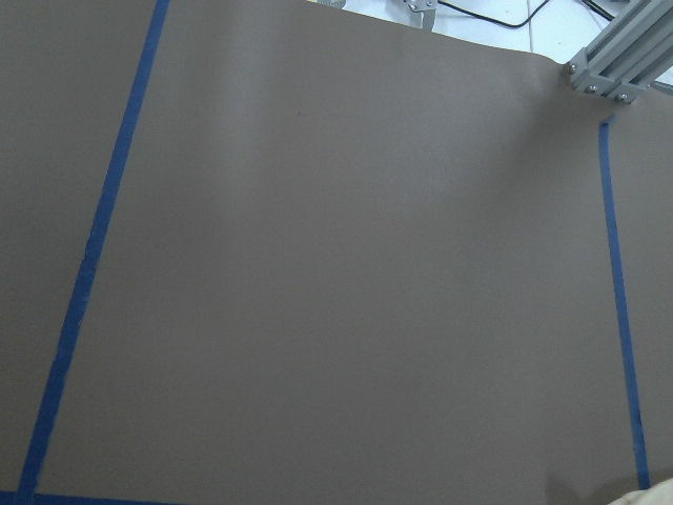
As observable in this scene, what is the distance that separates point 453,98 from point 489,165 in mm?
68

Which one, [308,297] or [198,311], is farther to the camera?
[308,297]

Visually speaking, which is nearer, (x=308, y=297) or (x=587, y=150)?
(x=308, y=297)

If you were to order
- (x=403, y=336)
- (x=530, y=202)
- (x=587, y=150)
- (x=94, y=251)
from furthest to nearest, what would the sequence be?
(x=587, y=150), (x=530, y=202), (x=403, y=336), (x=94, y=251)

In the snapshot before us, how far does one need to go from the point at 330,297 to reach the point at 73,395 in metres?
0.17

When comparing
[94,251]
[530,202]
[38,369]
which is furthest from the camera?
[530,202]

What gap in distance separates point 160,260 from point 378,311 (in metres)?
0.15

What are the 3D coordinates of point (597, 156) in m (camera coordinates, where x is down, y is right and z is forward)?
(-0.089, 0.235, 0.440)

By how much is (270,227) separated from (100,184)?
4.60 inches

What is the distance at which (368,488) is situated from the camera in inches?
11.97

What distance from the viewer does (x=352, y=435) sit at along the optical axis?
1.027 feet

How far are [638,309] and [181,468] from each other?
362 millimetres

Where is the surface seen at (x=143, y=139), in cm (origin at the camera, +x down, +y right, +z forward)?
(-8.2, -13.7, 34.6)

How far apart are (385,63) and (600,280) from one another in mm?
254

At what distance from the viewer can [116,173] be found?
0.33m

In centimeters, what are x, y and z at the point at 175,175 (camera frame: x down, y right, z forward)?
(-5.6, -11.3, 34.3)

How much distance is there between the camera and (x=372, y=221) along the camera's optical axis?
0.37m

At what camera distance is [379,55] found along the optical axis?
419mm

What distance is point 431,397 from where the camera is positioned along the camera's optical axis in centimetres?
33.3

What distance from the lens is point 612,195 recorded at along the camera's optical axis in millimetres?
429

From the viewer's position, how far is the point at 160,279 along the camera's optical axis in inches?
12.49

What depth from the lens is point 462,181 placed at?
0.40 m

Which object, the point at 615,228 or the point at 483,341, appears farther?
the point at 615,228
